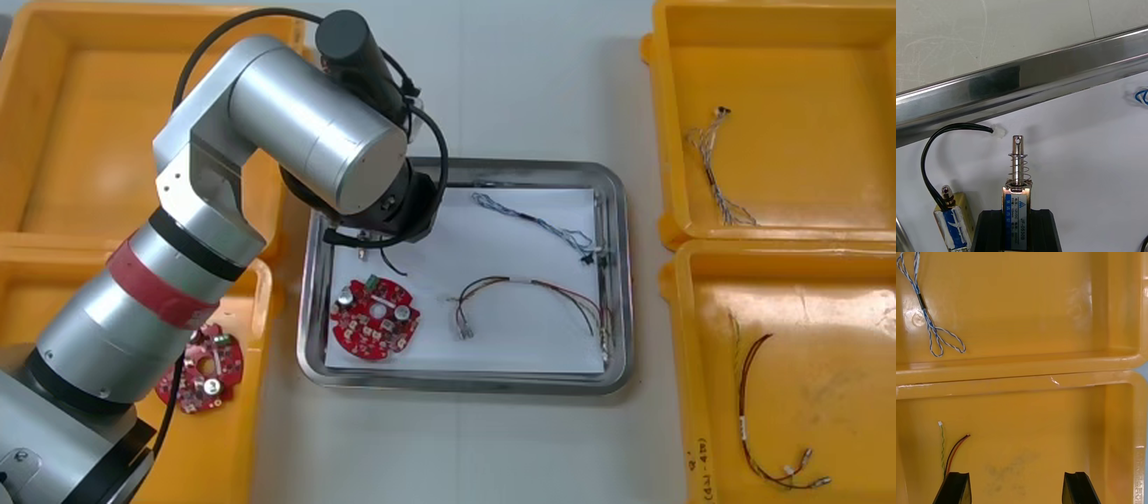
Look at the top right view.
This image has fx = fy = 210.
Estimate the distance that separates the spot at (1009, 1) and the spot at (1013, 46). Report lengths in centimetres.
~2.3 centimetres.

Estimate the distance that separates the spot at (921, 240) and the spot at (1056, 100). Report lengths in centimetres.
~12.1 centimetres.

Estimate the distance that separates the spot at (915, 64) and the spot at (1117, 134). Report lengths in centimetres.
~12.5 centimetres.

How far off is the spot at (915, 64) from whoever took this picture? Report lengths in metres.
~0.105 metres.

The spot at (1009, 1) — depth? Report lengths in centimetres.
~10.5 centimetres.

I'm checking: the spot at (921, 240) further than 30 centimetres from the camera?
No.

